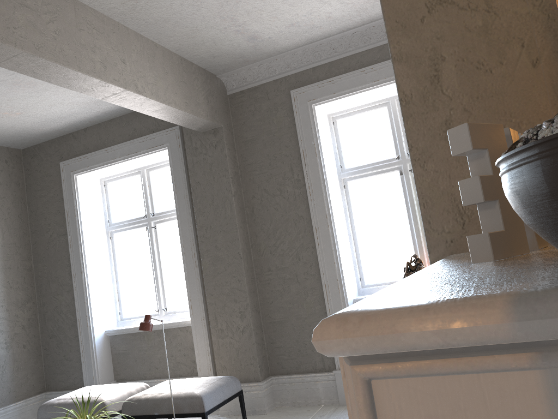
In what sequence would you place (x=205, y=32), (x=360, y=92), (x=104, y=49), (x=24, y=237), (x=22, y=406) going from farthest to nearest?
(x=24, y=237) → (x=22, y=406) → (x=360, y=92) → (x=205, y=32) → (x=104, y=49)

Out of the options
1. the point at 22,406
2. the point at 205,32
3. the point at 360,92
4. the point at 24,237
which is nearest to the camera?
the point at 205,32

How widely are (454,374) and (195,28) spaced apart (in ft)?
13.3

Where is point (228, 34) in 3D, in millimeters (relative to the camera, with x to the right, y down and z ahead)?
(-603, -1472, 4054)

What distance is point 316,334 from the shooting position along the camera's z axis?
9.5 inches

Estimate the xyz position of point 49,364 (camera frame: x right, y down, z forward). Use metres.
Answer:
(-3.02, 1.87, 5.81)

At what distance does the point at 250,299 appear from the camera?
4.62m

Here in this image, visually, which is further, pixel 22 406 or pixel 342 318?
pixel 22 406

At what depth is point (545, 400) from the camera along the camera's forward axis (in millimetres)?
220

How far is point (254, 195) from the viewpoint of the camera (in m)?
4.83

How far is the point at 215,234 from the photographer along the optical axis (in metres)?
4.75

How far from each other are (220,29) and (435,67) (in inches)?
135

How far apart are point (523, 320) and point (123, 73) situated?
377 centimetres

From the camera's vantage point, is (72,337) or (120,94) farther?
(72,337)

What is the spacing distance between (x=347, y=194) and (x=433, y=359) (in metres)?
4.66

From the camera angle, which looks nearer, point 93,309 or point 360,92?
point 360,92

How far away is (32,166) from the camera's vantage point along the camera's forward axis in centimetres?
605

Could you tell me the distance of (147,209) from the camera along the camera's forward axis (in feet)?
19.0

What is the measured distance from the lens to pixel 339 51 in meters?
4.53

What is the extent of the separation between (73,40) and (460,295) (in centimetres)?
350

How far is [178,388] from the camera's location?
3939 mm

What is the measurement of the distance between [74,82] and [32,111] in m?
2.10

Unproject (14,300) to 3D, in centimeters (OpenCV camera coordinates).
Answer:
(-335, 107, 567)
